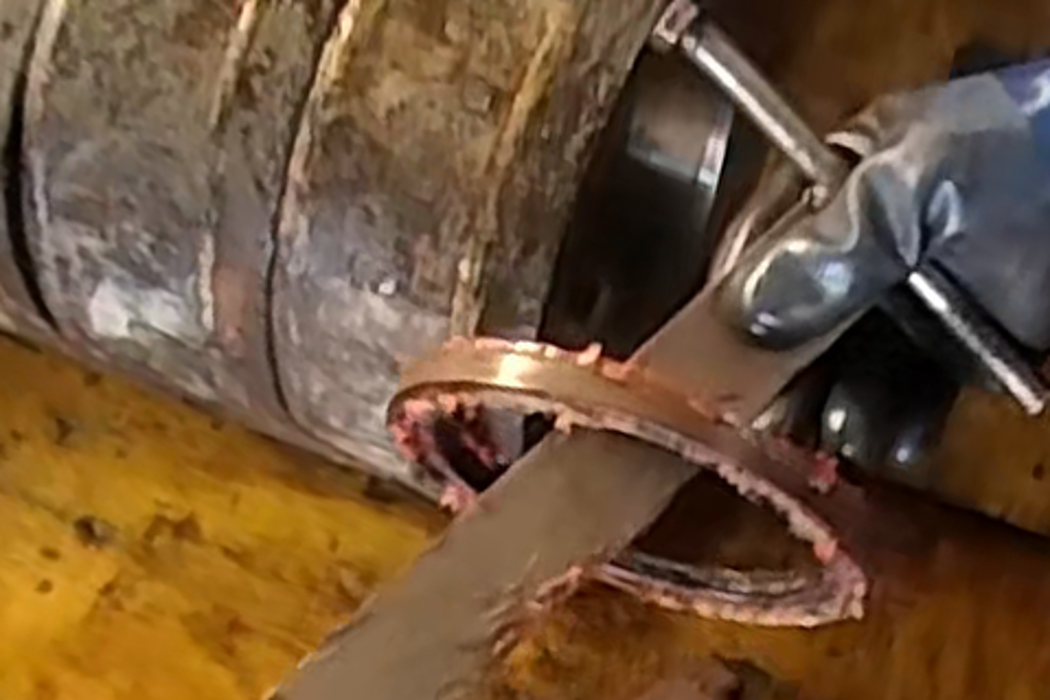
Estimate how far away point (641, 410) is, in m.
0.46
